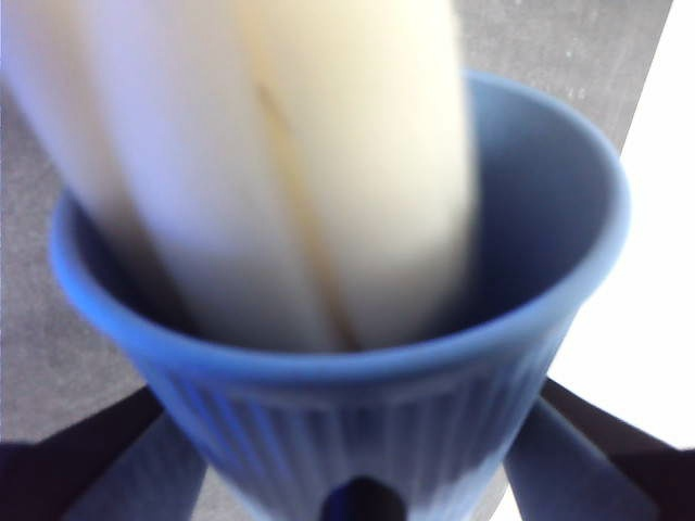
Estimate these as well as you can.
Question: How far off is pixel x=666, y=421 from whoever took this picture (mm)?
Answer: around 662 millimeters

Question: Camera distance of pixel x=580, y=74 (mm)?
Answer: around 445 millimeters

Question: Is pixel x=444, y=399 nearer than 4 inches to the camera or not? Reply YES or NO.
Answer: YES

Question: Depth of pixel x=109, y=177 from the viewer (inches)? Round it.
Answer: around 4 inches

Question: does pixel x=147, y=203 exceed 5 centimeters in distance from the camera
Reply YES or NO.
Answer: YES

